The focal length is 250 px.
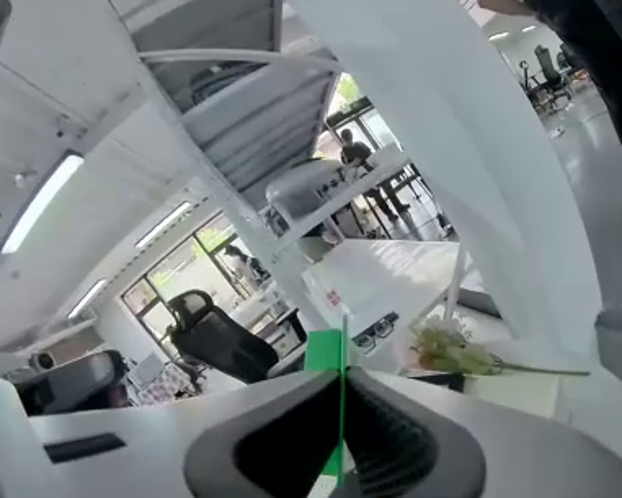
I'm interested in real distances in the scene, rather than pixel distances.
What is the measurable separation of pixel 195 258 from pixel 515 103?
464.2cm

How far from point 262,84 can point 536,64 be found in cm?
582.5

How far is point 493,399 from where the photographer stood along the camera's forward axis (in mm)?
215

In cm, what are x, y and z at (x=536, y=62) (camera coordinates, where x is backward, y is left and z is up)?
(-285.7, -419.6, 368.5)

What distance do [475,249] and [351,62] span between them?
1.917 ft

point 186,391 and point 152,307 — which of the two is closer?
point 186,391

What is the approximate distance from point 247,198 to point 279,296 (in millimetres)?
1003

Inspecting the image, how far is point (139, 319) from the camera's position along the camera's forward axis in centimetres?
423.4

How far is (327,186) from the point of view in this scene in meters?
1.154

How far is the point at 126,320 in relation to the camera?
13.807 ft

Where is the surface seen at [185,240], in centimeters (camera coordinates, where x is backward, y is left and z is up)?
(-427.2, 225.0, 14.2)

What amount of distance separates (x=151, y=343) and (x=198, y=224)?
7.965ft

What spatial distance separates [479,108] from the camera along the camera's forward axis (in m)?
0.378

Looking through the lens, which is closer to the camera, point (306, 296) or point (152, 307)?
point (306, 296)

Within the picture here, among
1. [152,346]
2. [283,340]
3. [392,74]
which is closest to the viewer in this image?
[392,74]

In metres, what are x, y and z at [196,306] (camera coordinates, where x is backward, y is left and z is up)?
(-1.281, 0.618, -0.303)

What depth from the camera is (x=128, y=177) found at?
9.375 ft

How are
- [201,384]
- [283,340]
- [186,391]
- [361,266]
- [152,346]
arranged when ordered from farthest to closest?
1. [152,346]
2. [201,384]
3. [186,391]
4. [283,340]
5. [361,266]

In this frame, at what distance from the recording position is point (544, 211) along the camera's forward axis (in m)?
0.406

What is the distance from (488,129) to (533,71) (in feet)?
18.878

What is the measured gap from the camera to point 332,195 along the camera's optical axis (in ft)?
3.829

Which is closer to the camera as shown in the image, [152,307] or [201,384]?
[201,384]

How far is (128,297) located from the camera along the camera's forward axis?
13.954 feet
